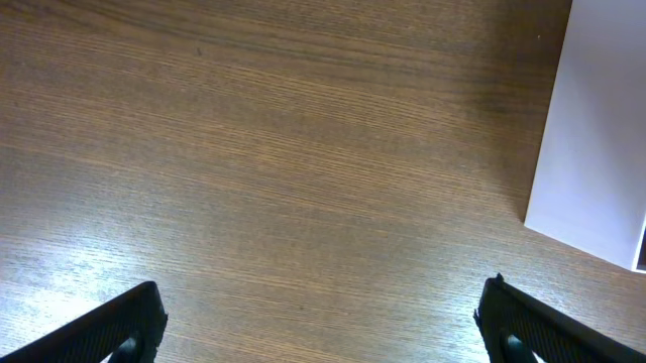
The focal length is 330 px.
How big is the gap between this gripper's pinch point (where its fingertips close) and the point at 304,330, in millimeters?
203

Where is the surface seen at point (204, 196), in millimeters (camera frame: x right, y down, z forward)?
(-95, 11, 260)

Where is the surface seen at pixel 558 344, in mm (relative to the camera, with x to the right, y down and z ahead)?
(47, 32, 65)

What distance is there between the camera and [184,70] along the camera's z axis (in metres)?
0.248

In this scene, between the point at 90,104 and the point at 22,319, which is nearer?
the point at 90,104

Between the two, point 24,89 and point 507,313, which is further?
point 24,89

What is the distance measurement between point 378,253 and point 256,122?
14.3 cm

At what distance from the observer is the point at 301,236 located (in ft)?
0.871

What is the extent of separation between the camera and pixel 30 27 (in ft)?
0.798

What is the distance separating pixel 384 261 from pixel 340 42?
0.176 meters

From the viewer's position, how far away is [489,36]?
24.7 cm

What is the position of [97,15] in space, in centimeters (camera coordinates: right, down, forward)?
(-16.9, -12.5, 24.2)

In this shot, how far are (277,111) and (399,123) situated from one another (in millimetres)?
95

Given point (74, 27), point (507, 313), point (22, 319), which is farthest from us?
point (22, 319)

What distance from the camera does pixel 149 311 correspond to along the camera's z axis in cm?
8.8

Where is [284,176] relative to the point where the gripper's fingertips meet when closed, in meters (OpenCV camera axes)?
(-0.030, -0.038, 0.164)

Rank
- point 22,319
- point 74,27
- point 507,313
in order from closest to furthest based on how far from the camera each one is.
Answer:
1. point 507,313
2. point 74,27
3. point 22,319

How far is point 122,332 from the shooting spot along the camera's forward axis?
7.7cm

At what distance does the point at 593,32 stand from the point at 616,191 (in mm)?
111

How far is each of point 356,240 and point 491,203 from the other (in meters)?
0.112

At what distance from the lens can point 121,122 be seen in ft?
0.828

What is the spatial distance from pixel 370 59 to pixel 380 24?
27mm

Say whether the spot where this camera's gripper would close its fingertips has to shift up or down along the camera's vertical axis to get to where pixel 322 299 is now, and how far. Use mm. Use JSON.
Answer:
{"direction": "down", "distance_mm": 64}

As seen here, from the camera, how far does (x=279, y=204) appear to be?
0.859ft

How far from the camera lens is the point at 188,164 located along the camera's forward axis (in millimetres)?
257

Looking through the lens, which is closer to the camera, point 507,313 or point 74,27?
point 507,313

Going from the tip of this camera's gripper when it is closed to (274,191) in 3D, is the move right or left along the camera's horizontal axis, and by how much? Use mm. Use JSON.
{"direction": "left", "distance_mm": 39}
